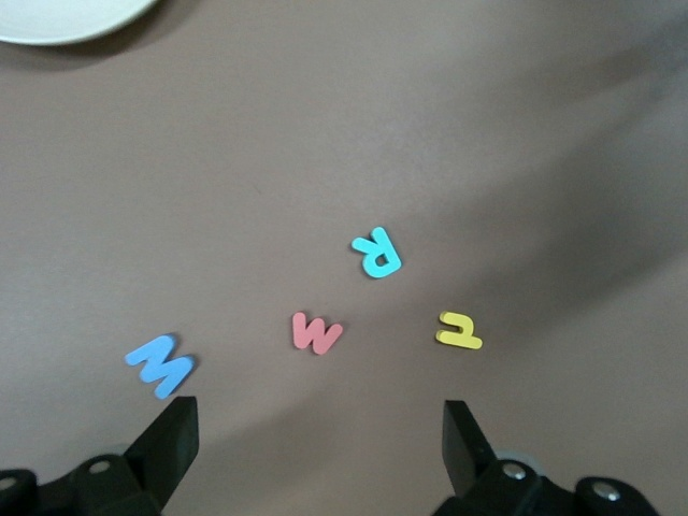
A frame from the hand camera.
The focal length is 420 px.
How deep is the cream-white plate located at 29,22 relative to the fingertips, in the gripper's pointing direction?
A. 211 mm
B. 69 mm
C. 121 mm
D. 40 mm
C
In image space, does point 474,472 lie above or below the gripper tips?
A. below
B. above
A
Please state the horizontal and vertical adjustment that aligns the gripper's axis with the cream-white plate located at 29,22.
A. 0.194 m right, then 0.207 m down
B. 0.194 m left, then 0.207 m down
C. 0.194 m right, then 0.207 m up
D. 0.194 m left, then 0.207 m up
D
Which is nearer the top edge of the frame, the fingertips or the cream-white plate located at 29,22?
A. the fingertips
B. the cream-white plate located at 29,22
B
